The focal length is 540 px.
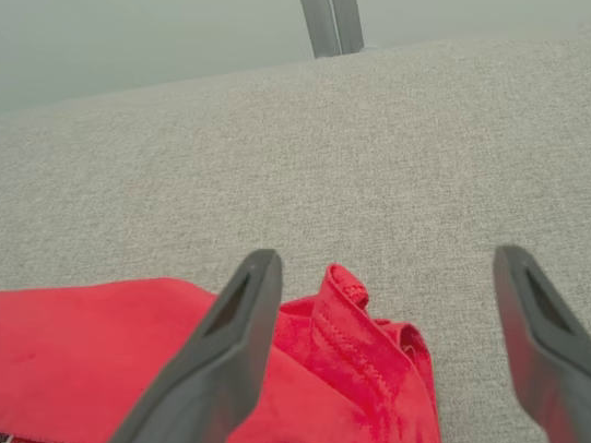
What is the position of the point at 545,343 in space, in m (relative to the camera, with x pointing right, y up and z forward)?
(0.037, -0.018, 0.077)

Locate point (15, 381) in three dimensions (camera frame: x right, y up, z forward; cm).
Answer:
(-10.4, -6.0, 21.7)

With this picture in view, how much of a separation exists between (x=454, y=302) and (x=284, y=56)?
61.9 cm

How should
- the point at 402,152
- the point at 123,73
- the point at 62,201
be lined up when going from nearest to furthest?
the point at 402,152 → the point at 62,201 → the point at 123,73

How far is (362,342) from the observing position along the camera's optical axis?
0.615 feet

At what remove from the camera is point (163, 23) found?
0.768 m

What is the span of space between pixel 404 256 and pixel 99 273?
16.0 centimetres

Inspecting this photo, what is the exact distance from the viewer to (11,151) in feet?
1.447

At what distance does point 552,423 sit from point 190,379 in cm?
5.3

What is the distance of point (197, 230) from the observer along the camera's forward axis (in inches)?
11.99

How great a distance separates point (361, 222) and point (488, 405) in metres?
0.115

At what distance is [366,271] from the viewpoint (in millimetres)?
255

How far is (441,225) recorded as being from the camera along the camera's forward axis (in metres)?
0.266

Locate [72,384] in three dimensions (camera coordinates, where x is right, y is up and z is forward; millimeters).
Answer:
(-81, -60, 211)

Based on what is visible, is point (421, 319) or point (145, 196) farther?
point (145, 196)

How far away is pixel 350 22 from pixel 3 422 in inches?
26.25

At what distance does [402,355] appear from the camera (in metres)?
0.180

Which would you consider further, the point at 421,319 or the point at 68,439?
the point at 421,319

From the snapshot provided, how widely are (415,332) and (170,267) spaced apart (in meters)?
0.142

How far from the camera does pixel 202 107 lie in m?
0.430

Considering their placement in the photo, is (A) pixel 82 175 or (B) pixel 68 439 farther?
(A) pixel 82 175

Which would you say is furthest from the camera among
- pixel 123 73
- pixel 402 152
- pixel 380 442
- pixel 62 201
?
pixel 123 73

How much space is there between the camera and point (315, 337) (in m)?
0.195
